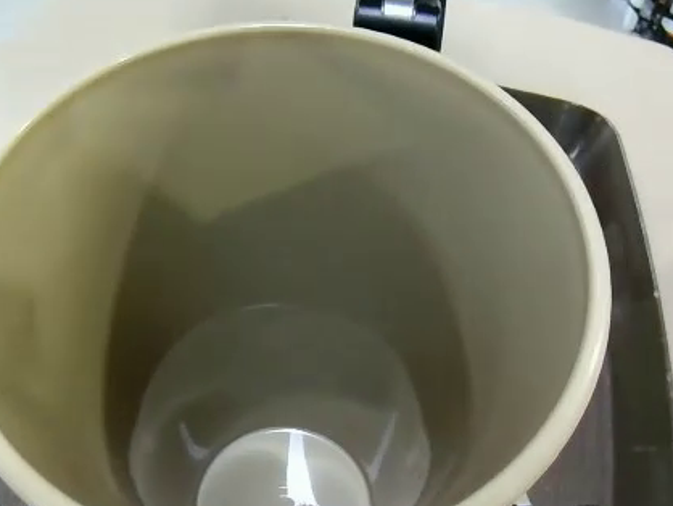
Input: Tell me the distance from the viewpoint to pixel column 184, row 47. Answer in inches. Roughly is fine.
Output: 5in
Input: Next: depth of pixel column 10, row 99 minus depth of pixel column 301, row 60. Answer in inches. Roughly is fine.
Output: 9in
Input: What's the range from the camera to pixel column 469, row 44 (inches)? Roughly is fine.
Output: 16in
